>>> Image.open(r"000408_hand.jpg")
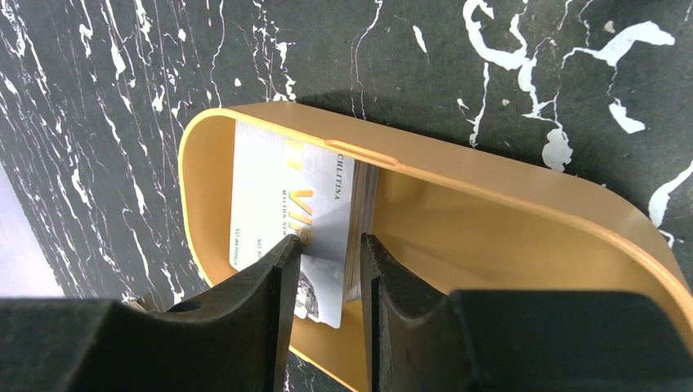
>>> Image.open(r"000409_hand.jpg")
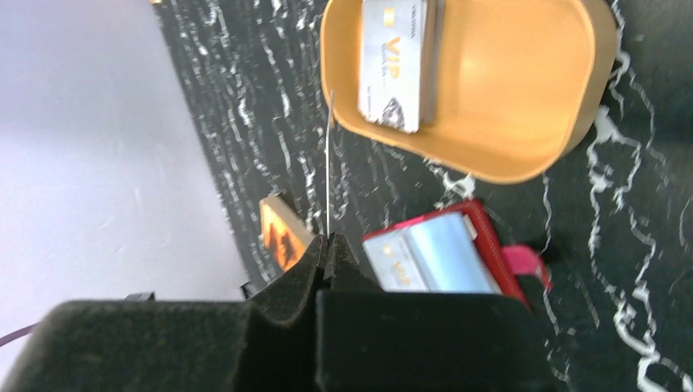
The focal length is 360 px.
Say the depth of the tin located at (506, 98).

From the lens, the tin located at (506, 98) is about 21.9cm away.

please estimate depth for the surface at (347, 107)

In camera coordinates, the surface at (347, 107) has a depth of 29.2cm.

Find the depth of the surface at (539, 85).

The photo places the surface at (539, 85) at a depth of 20.1cm.

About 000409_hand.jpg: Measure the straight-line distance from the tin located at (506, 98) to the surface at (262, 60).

A straight line from the tin located at (506, 98) to the surface at (262, 60) would be 31.5cm long.

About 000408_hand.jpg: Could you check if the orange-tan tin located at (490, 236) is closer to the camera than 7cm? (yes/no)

no

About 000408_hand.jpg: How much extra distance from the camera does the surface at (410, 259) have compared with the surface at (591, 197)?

Behind the surface at (591, 197), at a greater camera distance, sits the surface at (410, 259), by 6.3cm.

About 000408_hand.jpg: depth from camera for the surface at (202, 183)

The depth of the surface at (202, 183) is 16.9cm.

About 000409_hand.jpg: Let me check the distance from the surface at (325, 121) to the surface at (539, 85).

A string stretched from the surface at (325, 121) to the surface at (539, 85) would measure 22.5cm.

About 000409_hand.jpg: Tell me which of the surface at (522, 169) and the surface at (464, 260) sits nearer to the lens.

Comparing the surface at (522, 169) and the surface at (464, 260), the smaller distance from the camera belongs to the surface at (522, 169).

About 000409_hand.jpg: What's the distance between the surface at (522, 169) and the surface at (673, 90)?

The distance from the surface at (522, 169) to the surface at (673, 90) is 7.3cm.

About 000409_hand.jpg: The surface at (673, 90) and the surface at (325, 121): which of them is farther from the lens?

When the surface at (673, 90) and the surface at (325, 121) are compared by camera distance, the farther is the surface at (325, 121).

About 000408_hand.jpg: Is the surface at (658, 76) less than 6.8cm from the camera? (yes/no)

no

